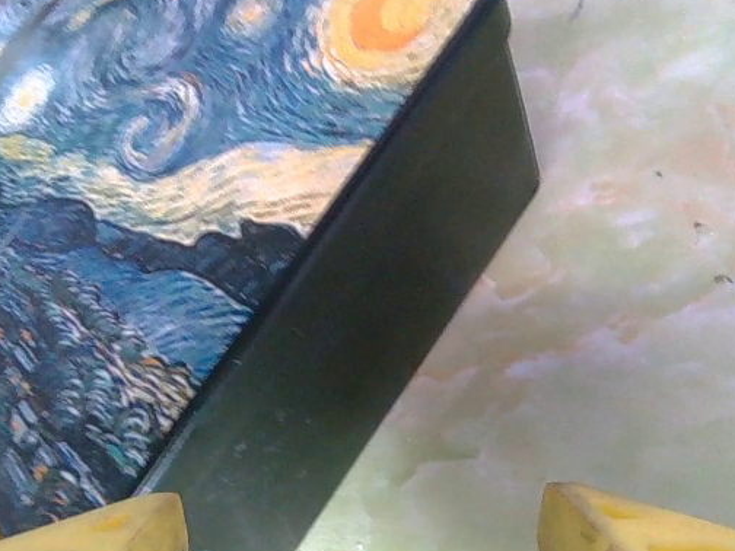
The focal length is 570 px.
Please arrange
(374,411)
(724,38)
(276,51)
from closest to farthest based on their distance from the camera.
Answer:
(276,51)
(374,411)
(724,38)

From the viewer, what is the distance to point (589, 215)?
194 mm

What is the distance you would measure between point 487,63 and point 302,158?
0.175 feet

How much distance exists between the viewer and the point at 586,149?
8.08 inches

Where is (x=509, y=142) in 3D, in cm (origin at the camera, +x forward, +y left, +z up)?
(17.3, -4.3, 4.0)

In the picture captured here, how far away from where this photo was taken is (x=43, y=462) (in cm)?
12.8

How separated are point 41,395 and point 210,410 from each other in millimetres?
49

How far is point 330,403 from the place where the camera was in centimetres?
15.8

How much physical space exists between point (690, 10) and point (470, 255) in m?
0.13

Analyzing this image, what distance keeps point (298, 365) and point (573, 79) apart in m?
0.16

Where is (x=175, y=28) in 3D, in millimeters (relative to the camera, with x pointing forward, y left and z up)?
(185, 63, 81)

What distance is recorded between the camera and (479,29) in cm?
13.8

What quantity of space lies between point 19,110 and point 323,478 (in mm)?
174

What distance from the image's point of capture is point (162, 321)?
13.1 centimetres

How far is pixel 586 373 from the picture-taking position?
0.17 meters

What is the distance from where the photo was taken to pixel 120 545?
7.1 centimetres

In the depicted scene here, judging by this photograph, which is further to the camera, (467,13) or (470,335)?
(470,335)

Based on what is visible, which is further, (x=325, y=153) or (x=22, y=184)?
(x=22, y=184)

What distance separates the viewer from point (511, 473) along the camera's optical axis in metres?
0.17

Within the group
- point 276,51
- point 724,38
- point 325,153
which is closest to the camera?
point 325,153

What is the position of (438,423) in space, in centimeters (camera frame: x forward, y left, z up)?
(18.4, -2.3, -4.8)

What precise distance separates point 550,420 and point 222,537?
3.92 inches

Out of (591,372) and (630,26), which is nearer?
(591,372)
